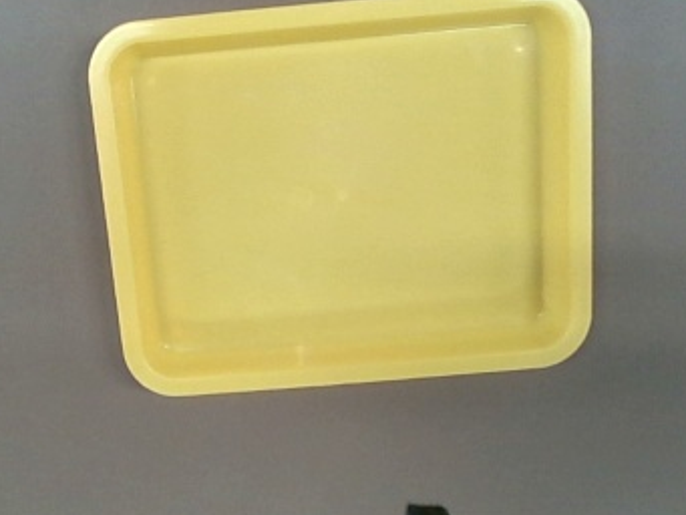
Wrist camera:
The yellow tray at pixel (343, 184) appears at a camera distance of 564 millimeters.
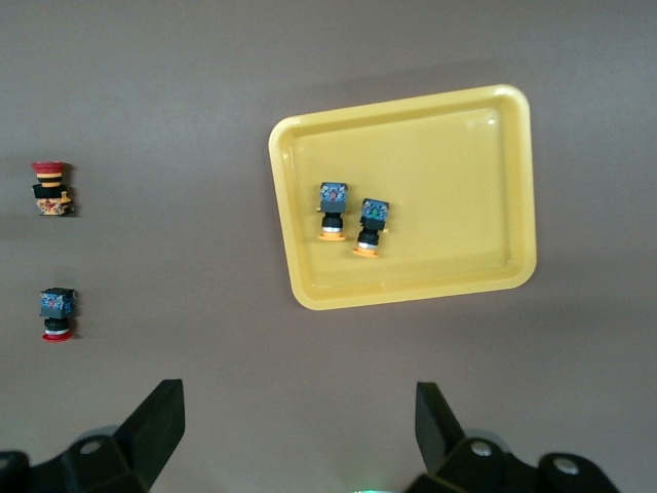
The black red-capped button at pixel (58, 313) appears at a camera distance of 589 millimeters.
